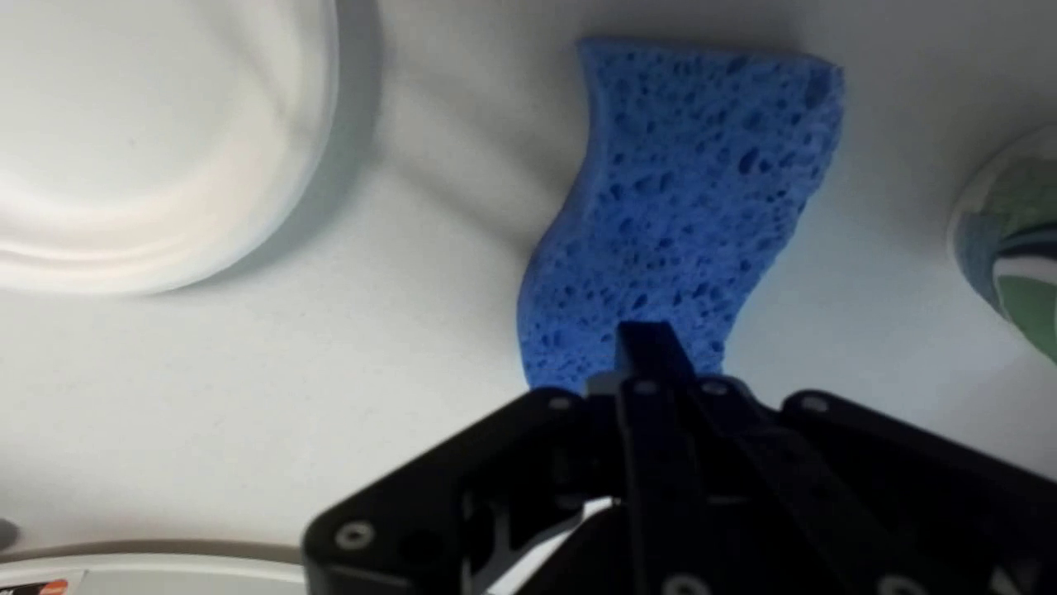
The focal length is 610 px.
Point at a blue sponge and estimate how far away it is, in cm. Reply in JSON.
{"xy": [713, 121], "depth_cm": 15.5}
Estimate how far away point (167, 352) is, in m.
0.20
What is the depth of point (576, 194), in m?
0.17
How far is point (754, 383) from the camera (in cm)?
23.5
